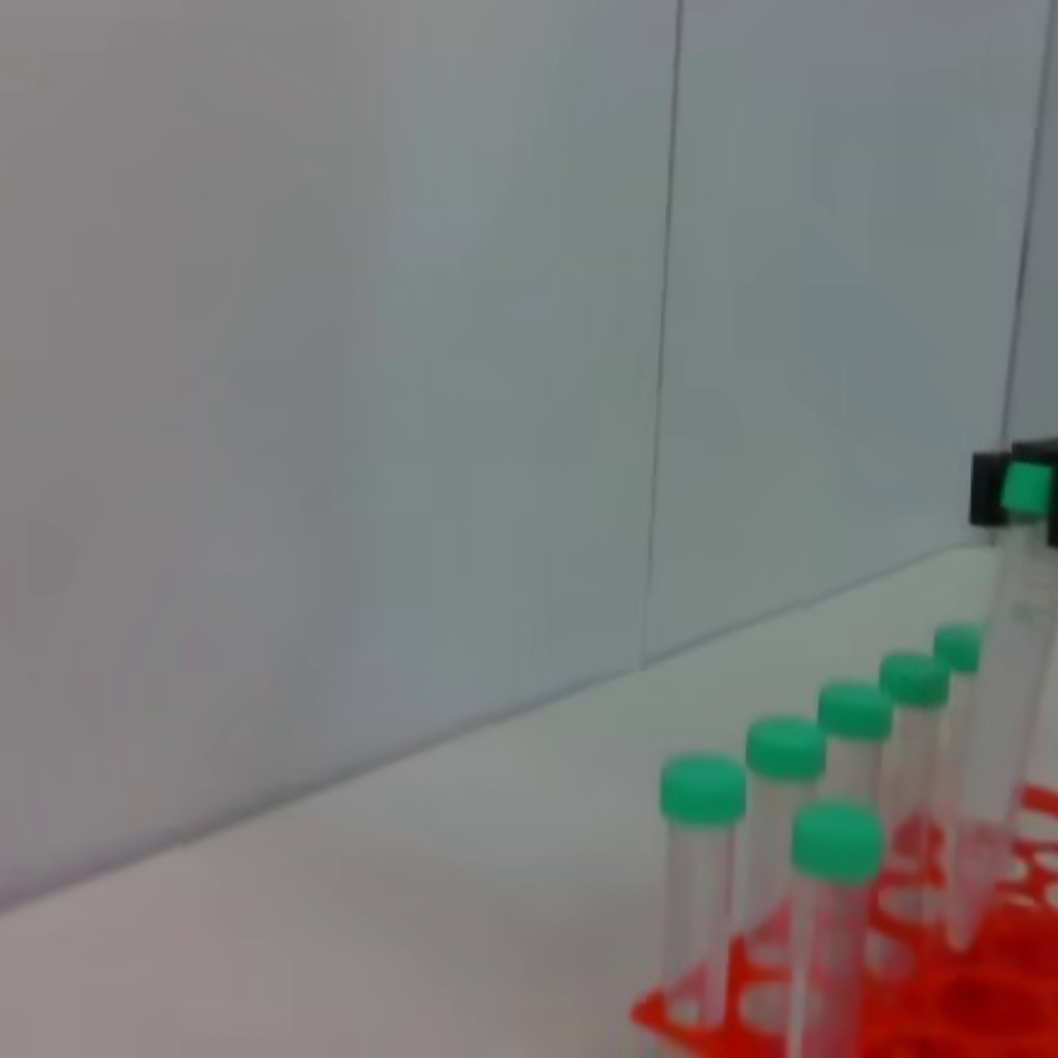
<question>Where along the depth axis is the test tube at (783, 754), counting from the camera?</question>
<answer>374 mm</answer>
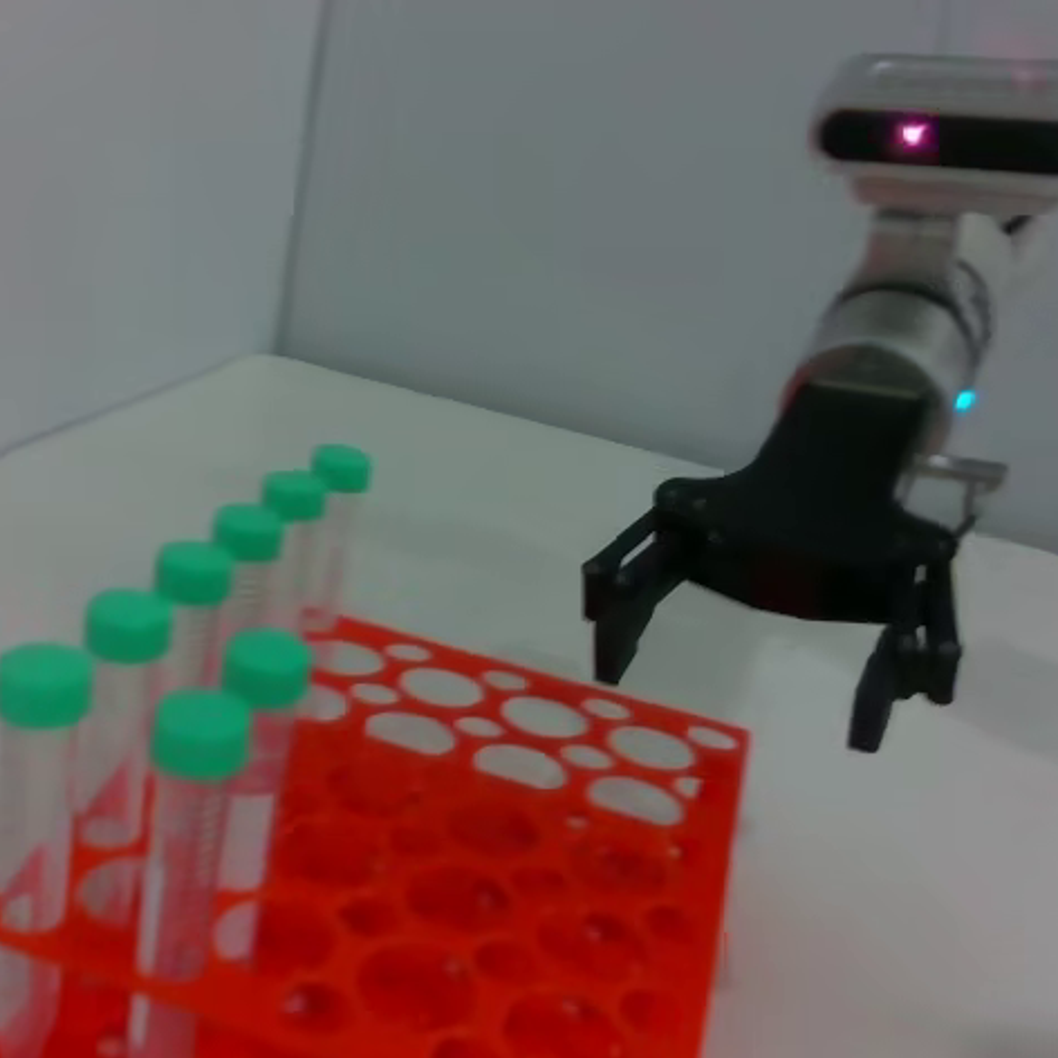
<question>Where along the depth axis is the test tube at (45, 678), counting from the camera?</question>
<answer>295 mm</answer>
